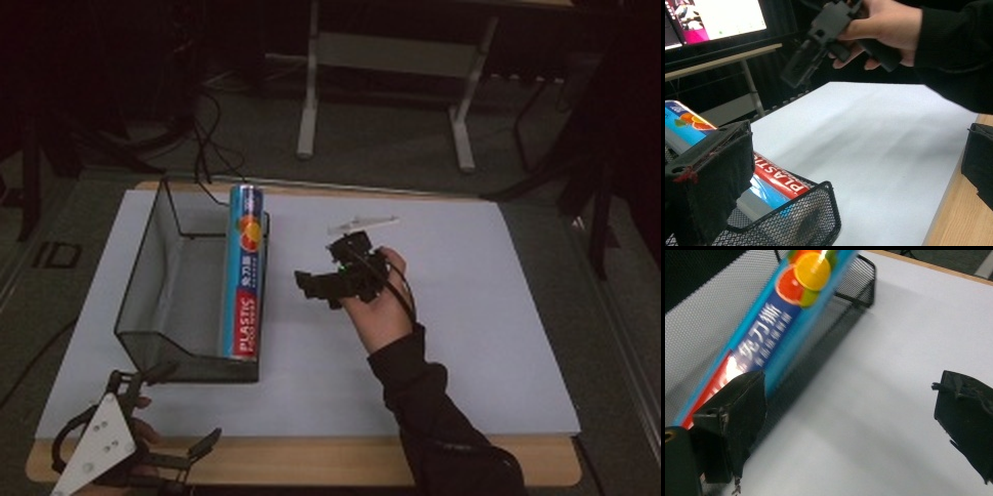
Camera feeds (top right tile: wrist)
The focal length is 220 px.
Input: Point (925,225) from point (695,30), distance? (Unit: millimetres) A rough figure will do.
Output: Estimated: 1945 millimeters.
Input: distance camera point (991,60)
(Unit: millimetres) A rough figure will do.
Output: 247 millimeters or so.
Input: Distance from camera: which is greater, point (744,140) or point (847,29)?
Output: It would be point (847,29).
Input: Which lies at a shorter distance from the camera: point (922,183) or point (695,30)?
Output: Point (922,183), I think.
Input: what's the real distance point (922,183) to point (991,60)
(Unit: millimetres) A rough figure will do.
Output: I get 170 millimeters.
